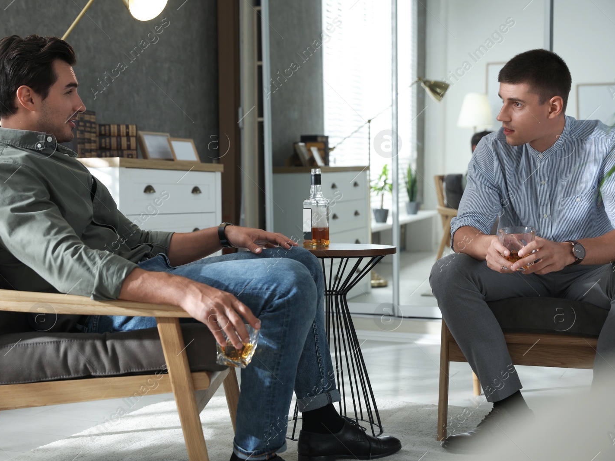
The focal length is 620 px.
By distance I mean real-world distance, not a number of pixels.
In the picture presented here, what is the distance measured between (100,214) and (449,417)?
1365 mm

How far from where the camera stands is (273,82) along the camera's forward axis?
4111mm

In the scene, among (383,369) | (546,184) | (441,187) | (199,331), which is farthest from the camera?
(441,187)

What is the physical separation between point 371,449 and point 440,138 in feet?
7.57

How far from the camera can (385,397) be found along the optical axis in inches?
96.3

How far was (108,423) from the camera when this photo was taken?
2.18 metres

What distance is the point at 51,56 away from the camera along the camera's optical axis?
162 centimetres

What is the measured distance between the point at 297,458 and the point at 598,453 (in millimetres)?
1444

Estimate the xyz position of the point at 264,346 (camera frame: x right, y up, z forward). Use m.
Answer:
(-0.09, -0.25, 1.34)

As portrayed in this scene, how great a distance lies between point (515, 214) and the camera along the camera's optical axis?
2.13 meters

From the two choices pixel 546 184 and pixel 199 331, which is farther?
pixel 546 184

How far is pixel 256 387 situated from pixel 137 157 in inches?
91.7

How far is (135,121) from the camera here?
11.6ft

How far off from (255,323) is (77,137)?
1923mm

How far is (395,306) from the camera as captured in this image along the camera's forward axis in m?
3.81

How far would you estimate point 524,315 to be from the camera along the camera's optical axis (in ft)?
6.03

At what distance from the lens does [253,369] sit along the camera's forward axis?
134 cm

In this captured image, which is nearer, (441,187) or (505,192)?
(505,192)

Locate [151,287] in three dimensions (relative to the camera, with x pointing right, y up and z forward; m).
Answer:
(-0.32, -0.12, 1.26)

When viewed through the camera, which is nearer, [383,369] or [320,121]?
[383,369]

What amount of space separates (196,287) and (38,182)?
1.65 feet

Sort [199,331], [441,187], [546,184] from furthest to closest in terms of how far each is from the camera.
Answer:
1. [441,187]
2. [546,184]
3. [199,331]

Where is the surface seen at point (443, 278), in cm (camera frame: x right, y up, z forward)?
(41, -14, 188)
